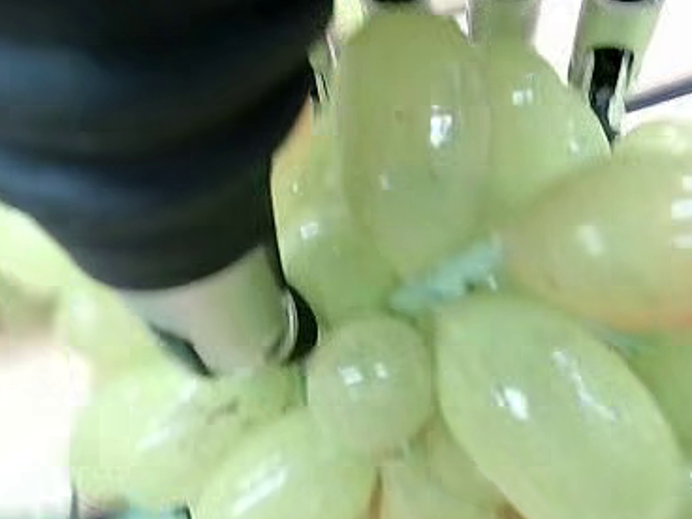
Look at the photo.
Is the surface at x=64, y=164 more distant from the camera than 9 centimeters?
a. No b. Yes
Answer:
a
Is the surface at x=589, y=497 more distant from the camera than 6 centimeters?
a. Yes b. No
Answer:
a
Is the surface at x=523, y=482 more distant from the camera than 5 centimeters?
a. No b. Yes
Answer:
b
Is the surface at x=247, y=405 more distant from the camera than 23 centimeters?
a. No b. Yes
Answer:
a
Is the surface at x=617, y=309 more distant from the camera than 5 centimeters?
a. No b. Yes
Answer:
b
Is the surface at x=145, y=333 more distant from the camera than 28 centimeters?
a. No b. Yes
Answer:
a
